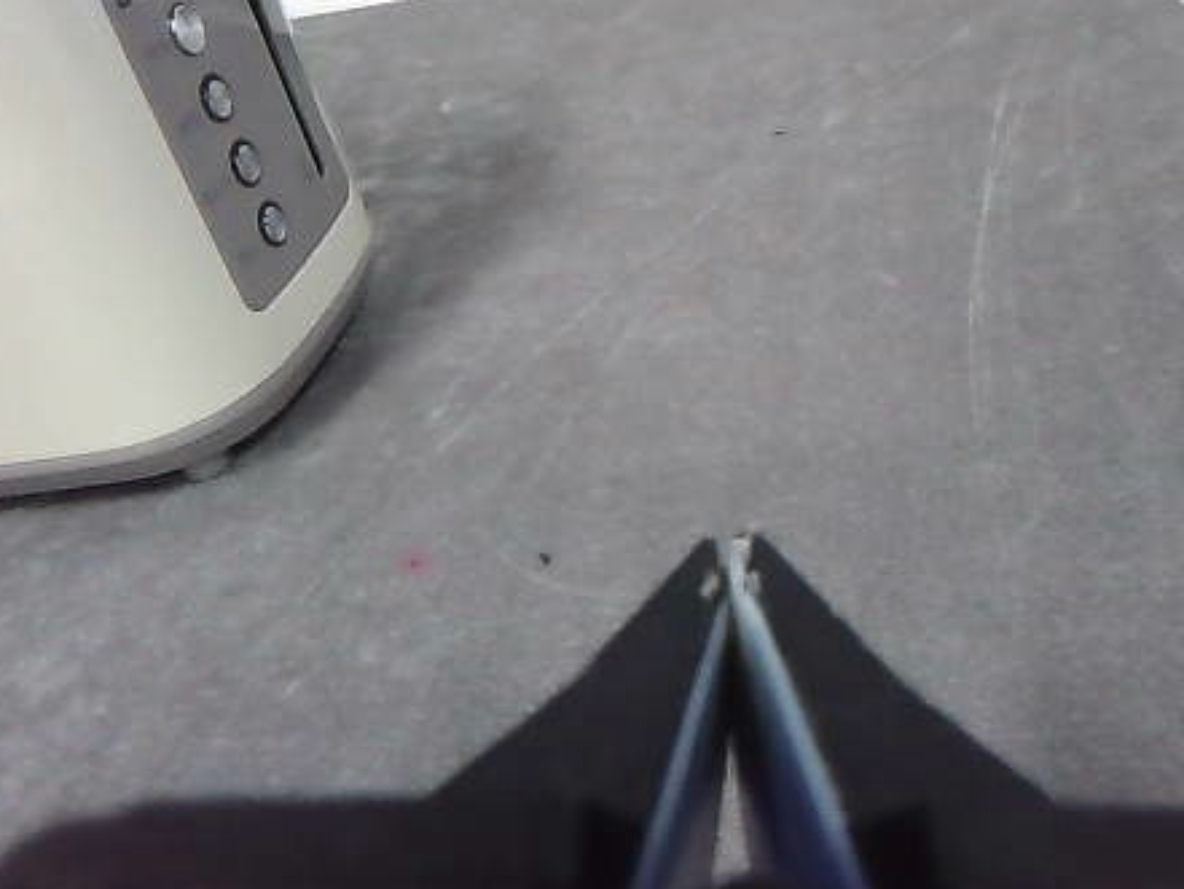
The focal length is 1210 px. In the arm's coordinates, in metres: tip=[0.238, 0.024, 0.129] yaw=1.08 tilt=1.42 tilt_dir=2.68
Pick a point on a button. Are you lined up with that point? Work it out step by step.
Button: at (189, 30)
Where the gripper would land if lowered vertically: below the picture
Offset right in the picture ~ -0.155 m
Offset up in the picture ~ 0.245 m
Picture right, in the arm's axes = (cos(yaw), sin(yaw)) = (cos(1.08), sin(1.08)) = (0.471, 0.882)
Picture up, in the arm's axes = (-sin(yaw), cos(yaw)) = (-0.882, 0.471)
Move = offset right * picture right + offset up * picture up = -0.155 * (0.471, 0.882) + 0.245 * (-0.882, 0.471) = (-0.289, -0.021) m
New position = tip + move = (0.238, 0.024) + (-0.289, -0.021) = (-0.051, 0.003) m
Length of the move = sqrt((-0.289)**2 + (-0.021)**2) = 0.290 m
Lined up (within 0.02 m)? 0.290 >= 0.02, so no
